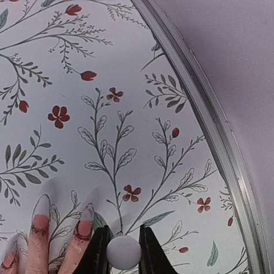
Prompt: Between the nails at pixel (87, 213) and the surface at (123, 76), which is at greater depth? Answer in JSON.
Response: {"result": "surface at (123, 76)"}

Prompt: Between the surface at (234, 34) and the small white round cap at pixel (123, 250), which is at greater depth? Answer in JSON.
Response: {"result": "surface at (234, 34)"}

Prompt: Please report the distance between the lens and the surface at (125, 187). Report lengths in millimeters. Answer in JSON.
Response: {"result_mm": 140}

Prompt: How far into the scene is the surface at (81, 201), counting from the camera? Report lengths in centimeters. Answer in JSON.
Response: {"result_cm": 13.3}

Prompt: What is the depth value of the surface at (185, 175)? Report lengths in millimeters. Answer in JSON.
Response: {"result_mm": 150}

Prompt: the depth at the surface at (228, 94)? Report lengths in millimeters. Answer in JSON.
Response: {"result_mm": 199}

